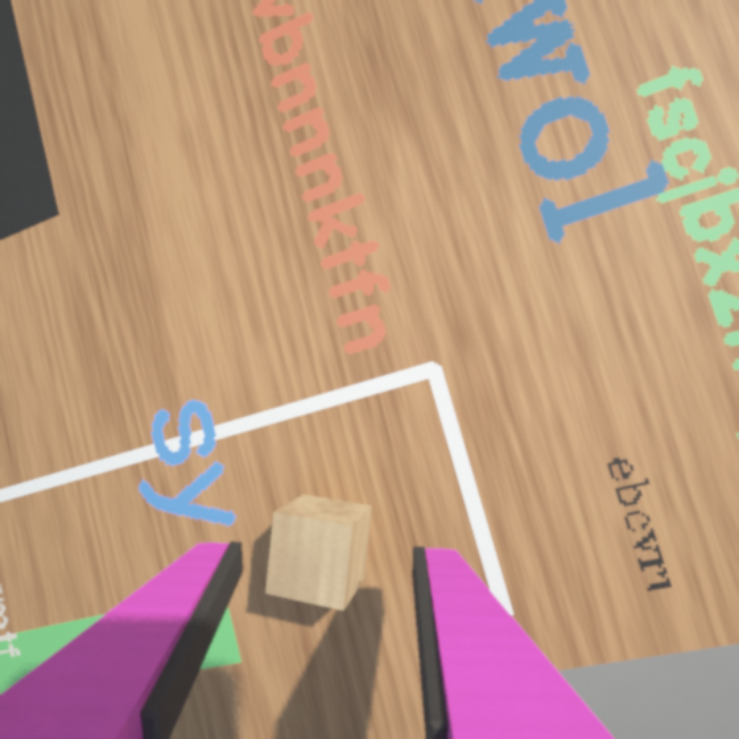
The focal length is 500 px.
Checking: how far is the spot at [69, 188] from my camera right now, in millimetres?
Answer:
Maybe 148 mm.
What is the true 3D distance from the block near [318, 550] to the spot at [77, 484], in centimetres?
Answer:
They're about 8.2 cm apart.
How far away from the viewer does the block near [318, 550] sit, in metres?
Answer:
It's about 0.107 m away.
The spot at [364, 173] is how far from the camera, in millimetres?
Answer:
I'd estimate 126 mm.
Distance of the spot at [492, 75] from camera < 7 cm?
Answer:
no
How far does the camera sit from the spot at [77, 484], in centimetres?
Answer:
14.4 cm, roughly.
